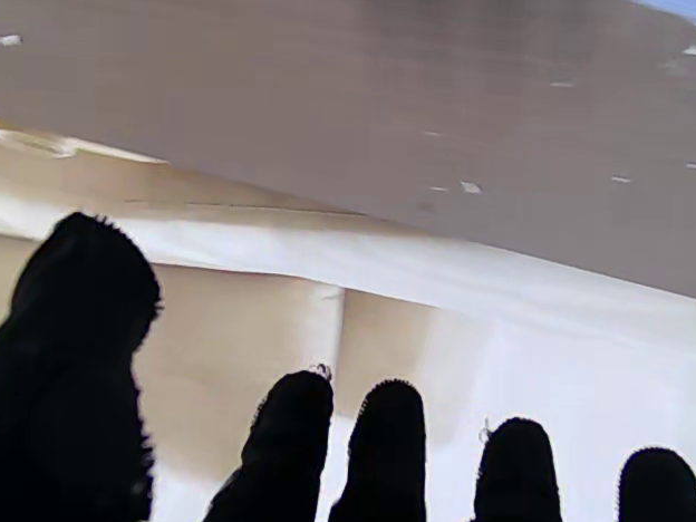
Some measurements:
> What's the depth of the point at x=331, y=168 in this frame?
In this image, the depth of the point at x=331, y=168 is roughly 0.500 metres.
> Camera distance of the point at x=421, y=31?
The estimated depth of the point at x=421, y=31 from the camera is 0.311 metres.
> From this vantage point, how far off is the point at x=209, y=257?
The photo places the point at x=209, y=257 at a depth of 0.653 metres.
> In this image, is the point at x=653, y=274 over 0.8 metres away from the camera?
No.
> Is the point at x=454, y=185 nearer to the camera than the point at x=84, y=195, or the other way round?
For the point at x=84, y=195 versus the point at x=454, y=185, closer to the camera is the point at x=454, y=185.
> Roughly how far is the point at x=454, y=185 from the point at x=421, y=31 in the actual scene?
In the real scene, the point at x=454, y=185 and the point at x=421, y=31 are separated by 0.148 metres, point to point.
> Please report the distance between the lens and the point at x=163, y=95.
The z-distance from the camera to the point at x=163, y=95 is 0.500 metres.
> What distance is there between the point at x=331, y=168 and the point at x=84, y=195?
As the crow flies, the point at x=331, y=168 to the point at x=84, y=195 is 0.396 metres.
